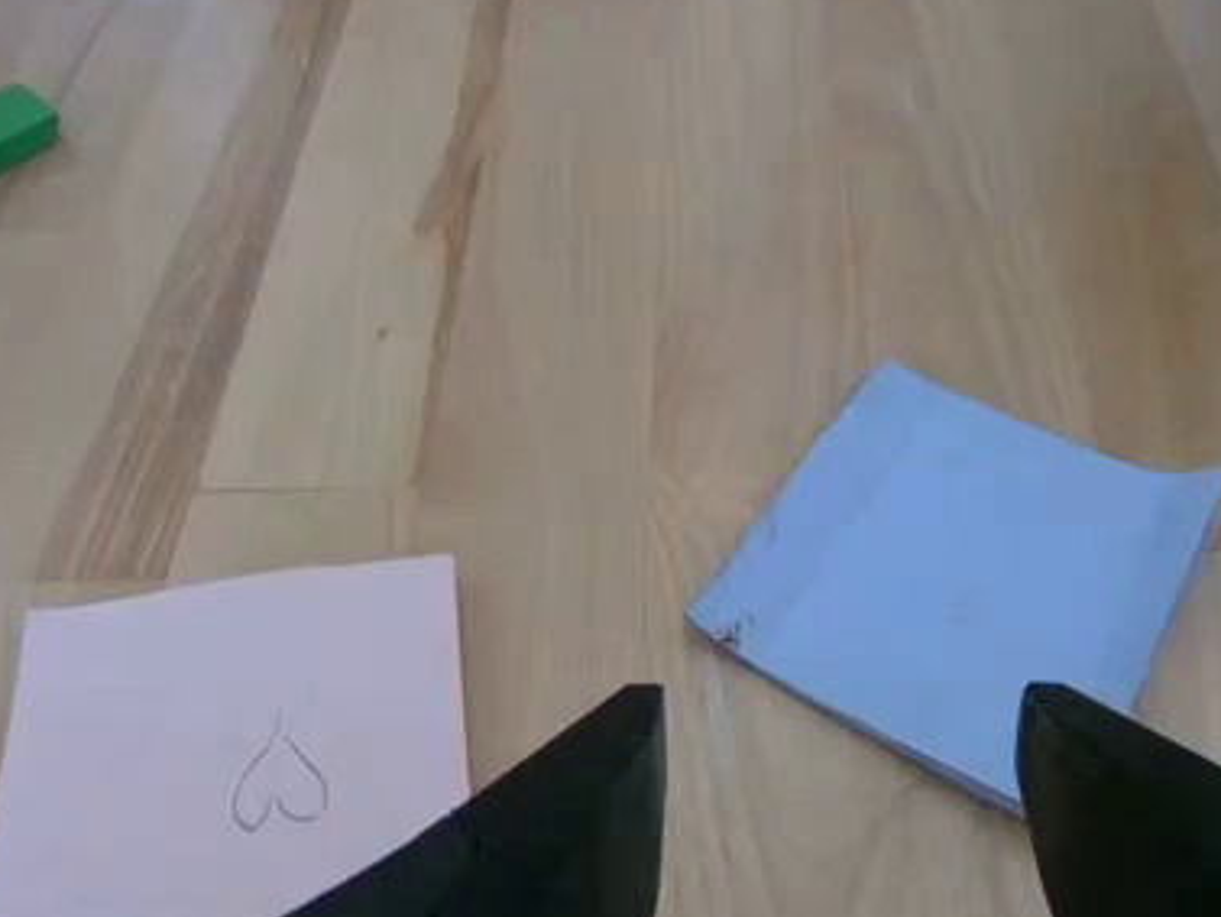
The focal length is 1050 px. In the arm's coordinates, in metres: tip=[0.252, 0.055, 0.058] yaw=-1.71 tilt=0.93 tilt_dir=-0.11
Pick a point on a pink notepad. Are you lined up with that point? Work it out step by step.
Pink notepad: pixel (234, 766)
Spot straight below the gripper: (820, 896)
Offset right in the picture ≈ -0.095 m
Offset up in the picture ≈ 0.017 m
Picture right, in the arm's axes = (cos(yaw), sin(yaw)) = (cos(-1.71), sin(-1.71)) = (-0.139, -0.990)
Picture up, in the arm's axes = (-sin(yaw), cos(yaw)) = (0.990, -0.139)
Move = offset right · picture right + offset up · picture up = -0.095 · (-0.139, -0.990) + 0.017 · (0.990, -0.139) = (0.030, 0.092) m
Goal = tip + move = (0.252, 0.055) + (0.030, 0.092) = (0.282, 0.147) m
Distance to move = √(0.030² + 0.092²) = 0.097 m
Lined up (within 0.02 m)? 0.097 ≥ 0.02, so no
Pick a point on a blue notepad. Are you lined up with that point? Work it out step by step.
Blue notepad: pixel (963, 571)
Spot straight below the gripper: (820, 896)
Offset right in the picture ≈ 0.028 m
Offset up in the picture ≈ 0.058 m
Picture right, in the arm's axes = (cos(yaw), sin(yaw)) = (cos(-1.71), sin(-1.71)) = (-0.139, -0.990)
Picture up, in the arm's axes = (-sin(yaw), cos(yaw)) = (0.990, -0.139)
Move = offset right · picture right + offset up · picture up = 0.028 · (-0.139, -0.990) + 0.058 · (0.990, -0.139) = (0.054, -0.036) m
Goal = tip + move = (0.252, 0.055) + (0.054, -0.036) = (0.306, 0.019) m
Distance to move = √(0.054² + (-0.036)²) = 0.065 m
Lined up (within 0.02 m)? 0.065 ≥ 0.02, so no
